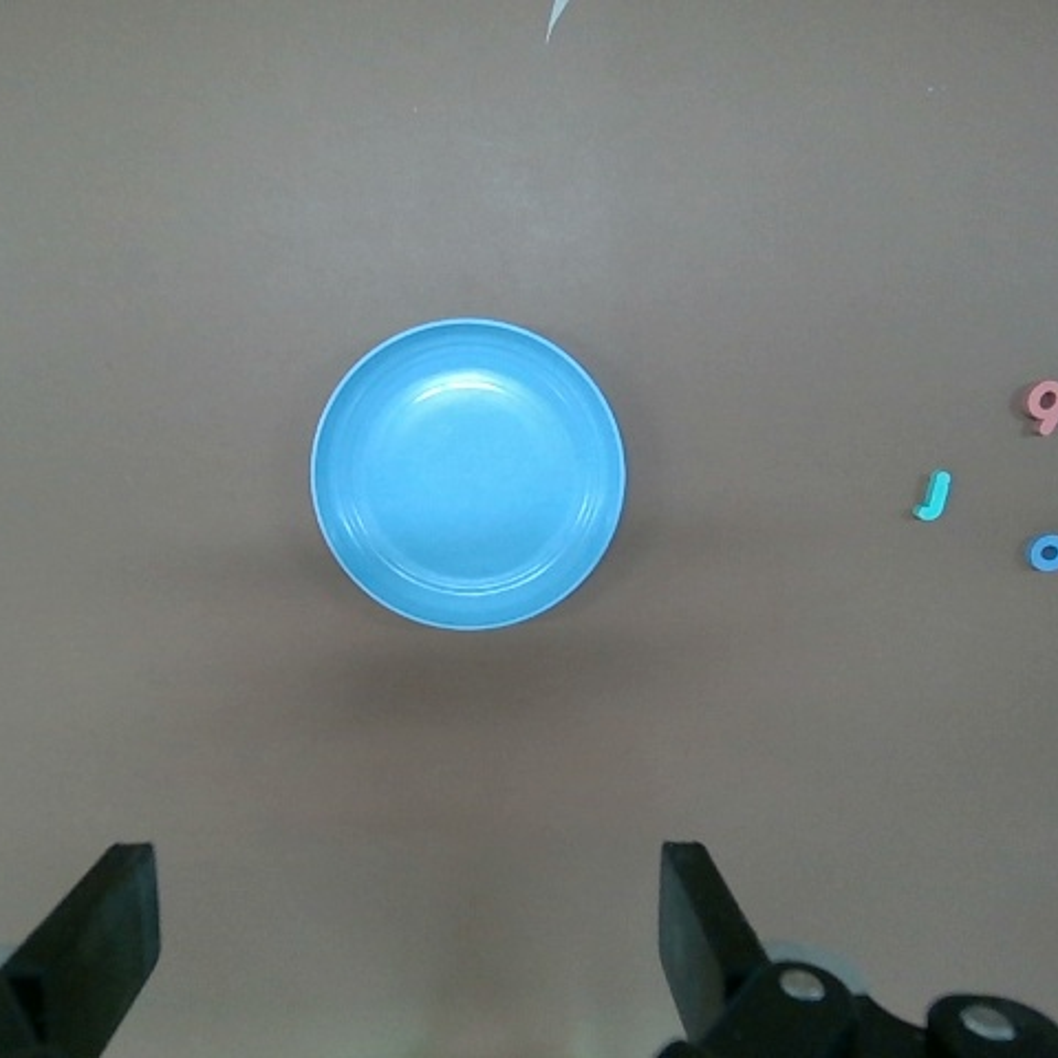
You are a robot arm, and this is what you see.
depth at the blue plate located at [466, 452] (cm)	55.1
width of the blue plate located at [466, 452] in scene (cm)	19.7
